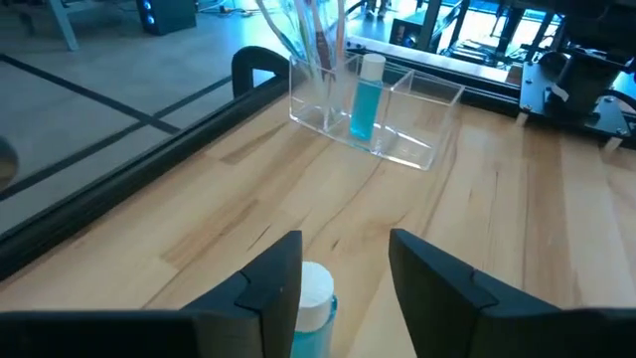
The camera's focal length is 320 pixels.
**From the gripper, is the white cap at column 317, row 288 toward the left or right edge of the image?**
left

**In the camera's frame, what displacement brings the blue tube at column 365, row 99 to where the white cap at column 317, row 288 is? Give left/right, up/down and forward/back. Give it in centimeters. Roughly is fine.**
left 5, down 13 and back 21

